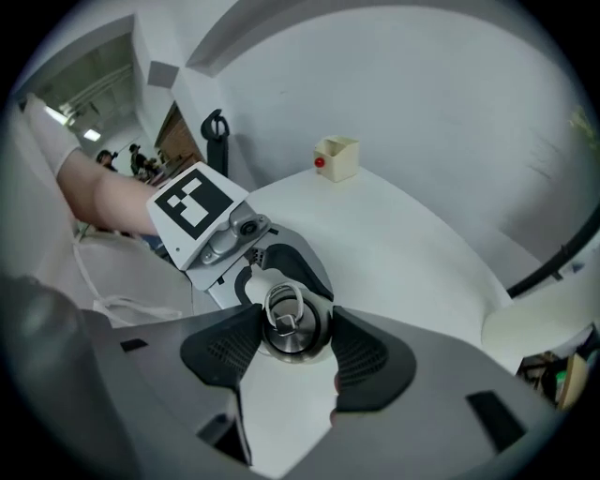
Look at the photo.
I need the actual distance from the point at (329, 232) to the point at (215, 204), not the on-screen one. Answer in a sentence. -> Going straight from the point at (329, 232) to the point at (215, 204) covers 24.2 cm.
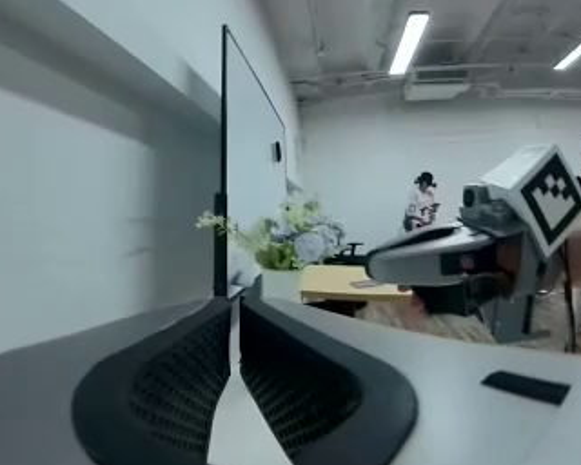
I need the actual distance from the point at (187, 126) to the point at (160, 122), not the on-screen one. Answer in a sentence. -> Going straight from the point at (187, 126) to the point at (160, 122) covers 20.3 cm.
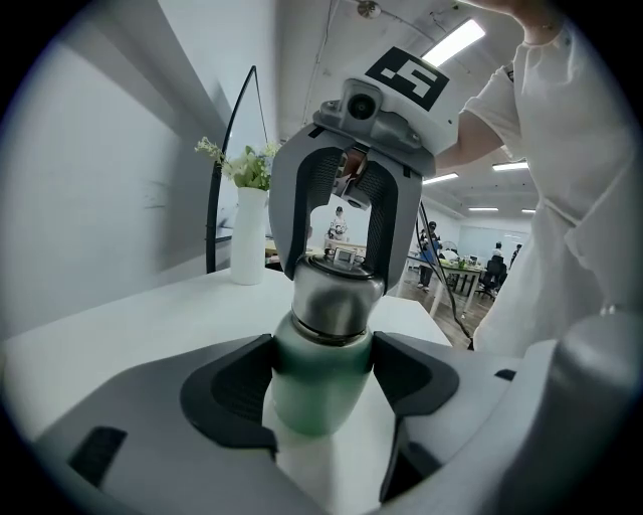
I need the actual distance from the point at (285, 287) to the point at (453, 199), not the on-screen one. Answer in a sentence. -> Going straight from the point at (285, 287) to the point at (453, 199) covers 571.2 cm.
